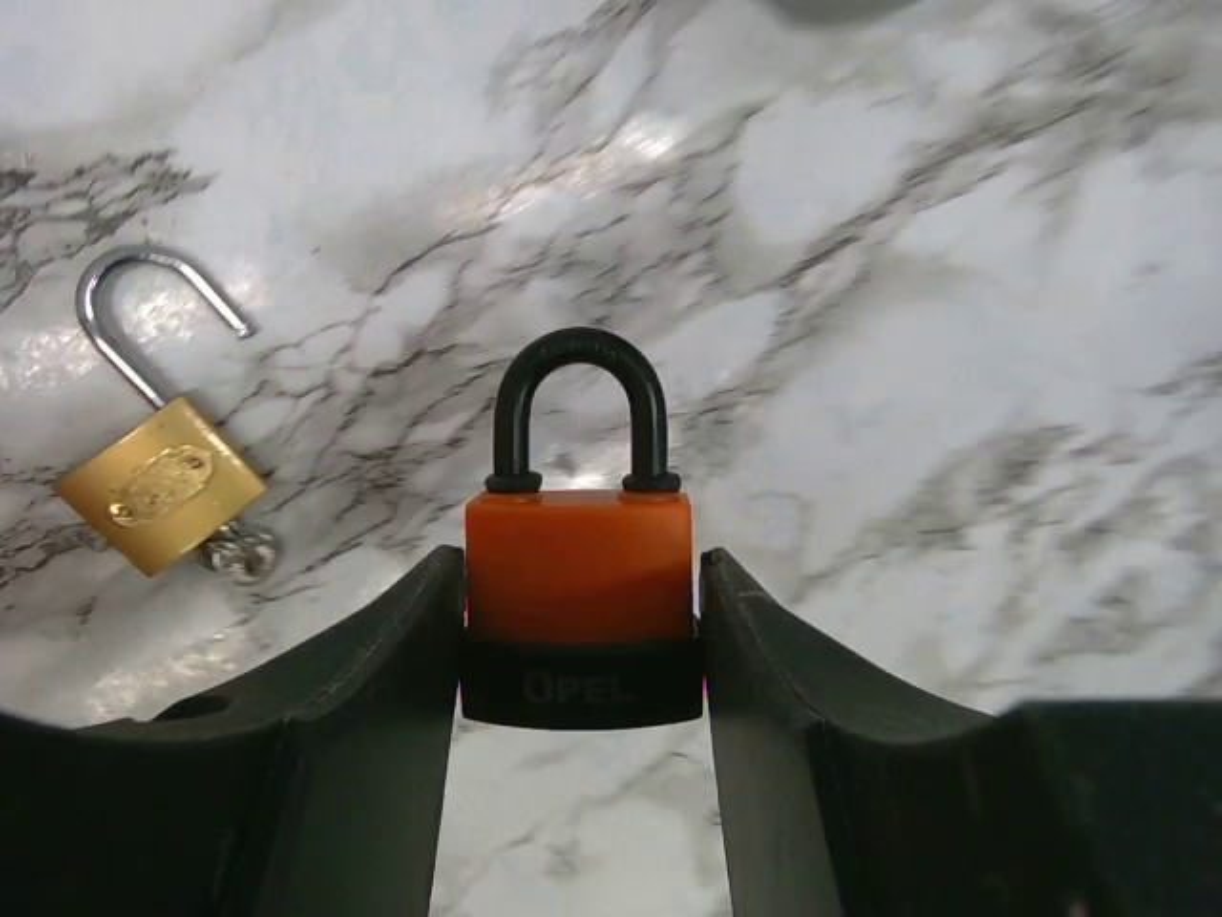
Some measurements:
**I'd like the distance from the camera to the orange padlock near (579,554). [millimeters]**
131

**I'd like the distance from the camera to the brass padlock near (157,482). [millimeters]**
181

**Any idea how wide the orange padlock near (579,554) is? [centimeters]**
4.0

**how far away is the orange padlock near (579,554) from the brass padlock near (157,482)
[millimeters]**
117

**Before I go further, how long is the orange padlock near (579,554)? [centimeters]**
7.2

